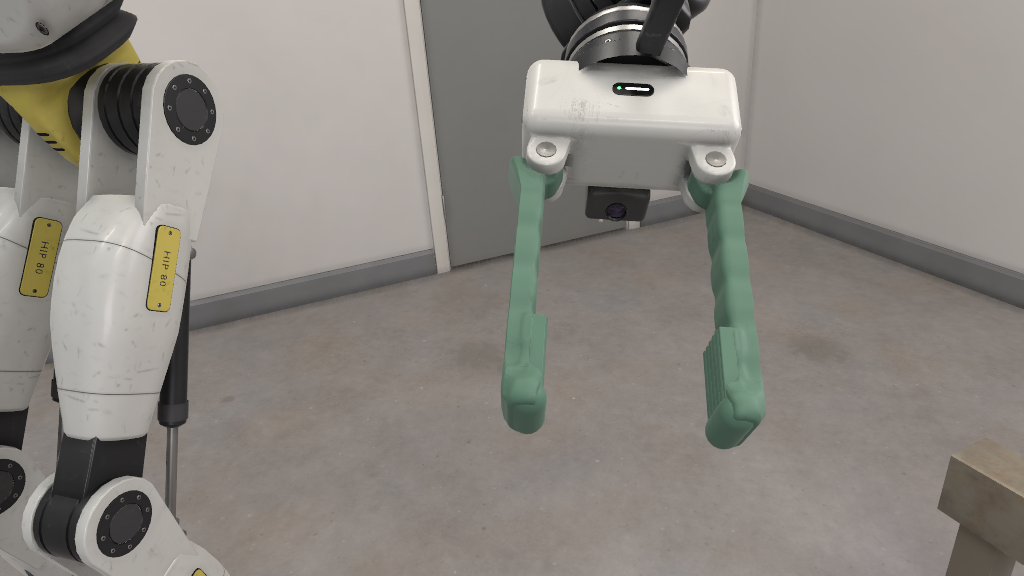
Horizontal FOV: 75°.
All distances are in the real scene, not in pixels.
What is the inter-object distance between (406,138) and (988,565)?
6.336 ft

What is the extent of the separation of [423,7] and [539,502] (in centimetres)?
160.3

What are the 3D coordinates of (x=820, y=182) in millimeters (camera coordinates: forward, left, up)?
(2604, -1196, 409)

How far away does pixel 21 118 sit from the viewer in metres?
0.770

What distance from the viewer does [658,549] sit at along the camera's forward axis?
1271 millimetres

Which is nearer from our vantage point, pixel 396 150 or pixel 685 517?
pixel 685 517

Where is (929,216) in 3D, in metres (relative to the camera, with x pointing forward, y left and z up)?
(2.222, -1.381, 0.236)

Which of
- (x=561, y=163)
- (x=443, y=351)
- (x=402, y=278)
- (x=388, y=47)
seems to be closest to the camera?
(x=561, y=163)

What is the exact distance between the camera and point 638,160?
1.040 ft

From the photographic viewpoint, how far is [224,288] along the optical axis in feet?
7.375

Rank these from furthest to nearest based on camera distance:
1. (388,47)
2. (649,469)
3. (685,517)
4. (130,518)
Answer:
(388,47)
(649,469)
(685,517)
(130,518)

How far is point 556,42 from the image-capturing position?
2410 millimetres

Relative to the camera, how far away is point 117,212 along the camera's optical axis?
69.4 cm

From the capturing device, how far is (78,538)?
66.2cm

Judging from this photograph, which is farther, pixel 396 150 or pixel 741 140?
pixel 741 140

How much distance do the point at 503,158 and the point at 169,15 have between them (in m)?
1.145

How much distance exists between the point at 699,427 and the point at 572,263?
1.057m

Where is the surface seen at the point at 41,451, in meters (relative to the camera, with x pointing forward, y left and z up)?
(1.685, 1.180, -0.410)

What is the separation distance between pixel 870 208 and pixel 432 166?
1581mm

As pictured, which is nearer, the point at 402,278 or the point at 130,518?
the point at 130,518

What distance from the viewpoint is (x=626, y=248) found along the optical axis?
263.9 cm

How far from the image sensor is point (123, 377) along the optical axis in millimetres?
693

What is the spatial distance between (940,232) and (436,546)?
191.3 cm
